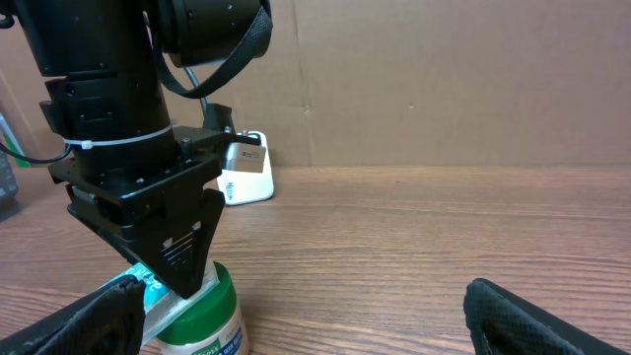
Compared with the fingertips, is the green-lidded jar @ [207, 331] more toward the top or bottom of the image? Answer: Bottom
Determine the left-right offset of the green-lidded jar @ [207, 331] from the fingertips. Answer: Left: 7.6 cm
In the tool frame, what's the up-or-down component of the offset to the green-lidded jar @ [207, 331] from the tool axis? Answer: Down: 12.5 cm
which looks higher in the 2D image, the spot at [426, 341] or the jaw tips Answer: The jaw tips
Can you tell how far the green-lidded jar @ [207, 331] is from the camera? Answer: 22.8 cm
